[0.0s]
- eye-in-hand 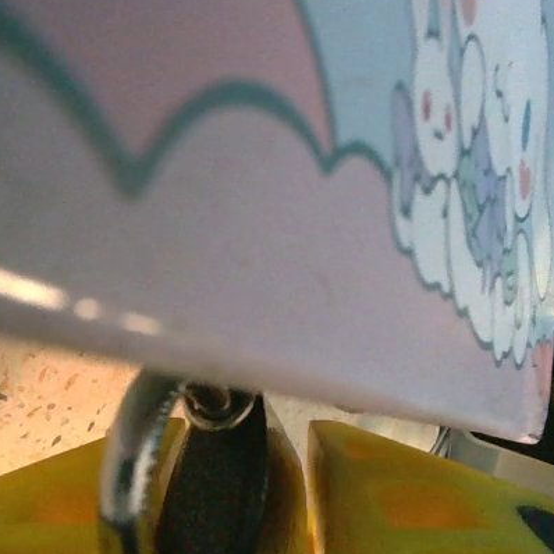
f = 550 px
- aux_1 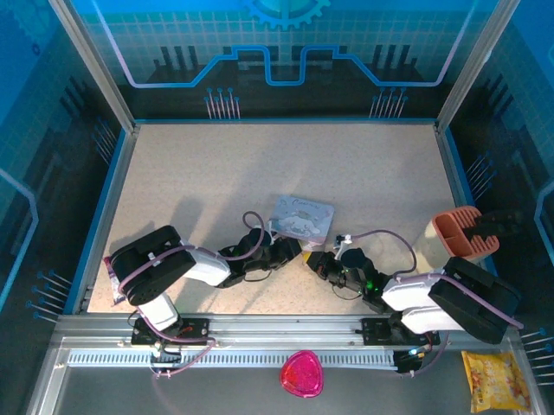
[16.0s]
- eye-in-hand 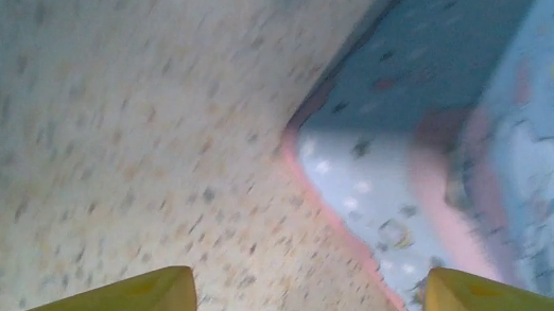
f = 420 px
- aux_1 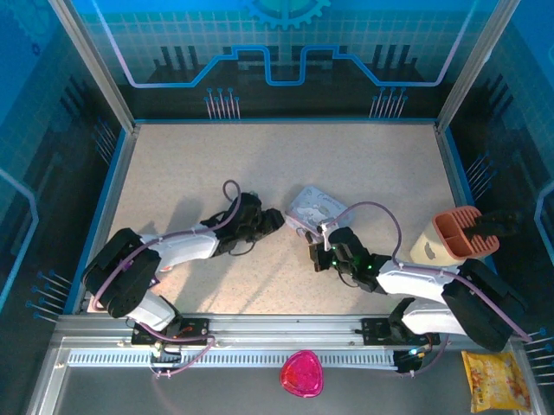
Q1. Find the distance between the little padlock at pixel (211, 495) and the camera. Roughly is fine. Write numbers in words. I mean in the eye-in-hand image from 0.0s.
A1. three inches

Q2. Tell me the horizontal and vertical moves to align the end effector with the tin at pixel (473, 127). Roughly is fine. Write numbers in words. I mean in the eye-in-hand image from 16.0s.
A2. right two inches / up one inch

